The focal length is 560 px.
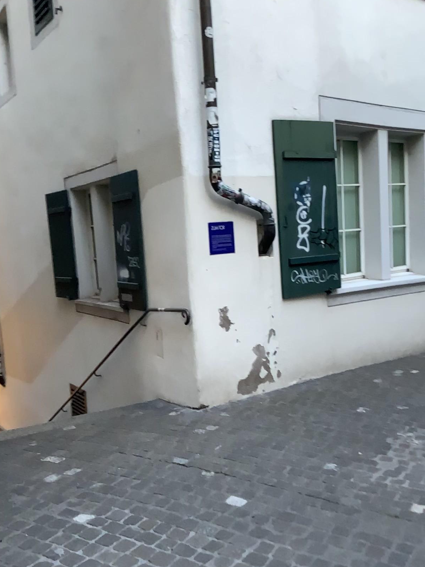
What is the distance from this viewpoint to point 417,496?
3056 millimetres

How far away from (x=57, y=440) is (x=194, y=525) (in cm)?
182

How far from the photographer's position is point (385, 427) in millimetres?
4132

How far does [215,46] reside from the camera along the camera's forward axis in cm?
472

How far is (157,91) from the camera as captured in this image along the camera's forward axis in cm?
494

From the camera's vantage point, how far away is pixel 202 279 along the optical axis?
4816mm

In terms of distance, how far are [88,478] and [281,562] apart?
58.1 inches

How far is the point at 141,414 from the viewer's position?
4.77 m

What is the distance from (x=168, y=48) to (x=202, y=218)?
1418 millimetres

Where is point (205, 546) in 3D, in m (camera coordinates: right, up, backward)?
(-0.03, -1.23, -2.63)

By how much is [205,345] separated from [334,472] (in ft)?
5.74

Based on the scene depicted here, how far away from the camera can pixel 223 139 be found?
15.7 feet

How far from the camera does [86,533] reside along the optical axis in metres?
2.79

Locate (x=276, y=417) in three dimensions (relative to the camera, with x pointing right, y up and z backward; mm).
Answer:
(513, -1065, -4491)

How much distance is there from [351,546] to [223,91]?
11.8 feet

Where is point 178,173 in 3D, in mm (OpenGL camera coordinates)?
(-286, 933, -4787)

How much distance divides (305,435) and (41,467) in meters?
1.84

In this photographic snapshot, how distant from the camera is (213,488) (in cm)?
325
